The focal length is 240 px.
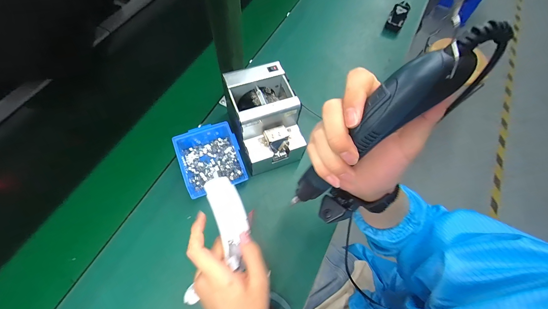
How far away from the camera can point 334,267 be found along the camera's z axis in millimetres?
557

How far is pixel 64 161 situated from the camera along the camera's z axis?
1.129 m

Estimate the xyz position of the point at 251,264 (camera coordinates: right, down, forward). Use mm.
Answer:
(-28, 140, 302)

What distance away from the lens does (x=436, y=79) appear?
16.7cm

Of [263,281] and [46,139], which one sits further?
[46,139]

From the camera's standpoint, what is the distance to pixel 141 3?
2.717 feet

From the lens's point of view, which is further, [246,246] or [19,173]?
[19,173]

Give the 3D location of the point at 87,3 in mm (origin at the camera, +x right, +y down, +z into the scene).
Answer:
(-635, -513, 811)

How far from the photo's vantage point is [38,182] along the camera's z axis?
1065 mm

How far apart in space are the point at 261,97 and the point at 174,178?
26.2 cm

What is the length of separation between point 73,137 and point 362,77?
1.149 m

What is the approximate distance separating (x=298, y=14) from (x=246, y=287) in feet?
3.017

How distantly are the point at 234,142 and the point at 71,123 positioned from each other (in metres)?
0.824

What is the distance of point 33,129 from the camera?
1011 mm

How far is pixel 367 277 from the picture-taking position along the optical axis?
1.845 feet

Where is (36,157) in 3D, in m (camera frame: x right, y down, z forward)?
(-1.041, 0.013, 1.042)

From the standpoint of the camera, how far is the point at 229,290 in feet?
0.904

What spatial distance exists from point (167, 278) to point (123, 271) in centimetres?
7.9

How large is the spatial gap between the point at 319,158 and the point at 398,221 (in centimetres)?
22.7

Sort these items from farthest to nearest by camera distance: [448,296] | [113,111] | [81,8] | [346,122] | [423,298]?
[113,111] > [81,8] > [423,298] > [448,296] > [346,122]

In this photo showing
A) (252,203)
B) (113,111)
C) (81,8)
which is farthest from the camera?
(113,111)

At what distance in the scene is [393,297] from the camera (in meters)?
0.488

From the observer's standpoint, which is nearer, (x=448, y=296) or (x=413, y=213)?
(x=448, y=296)
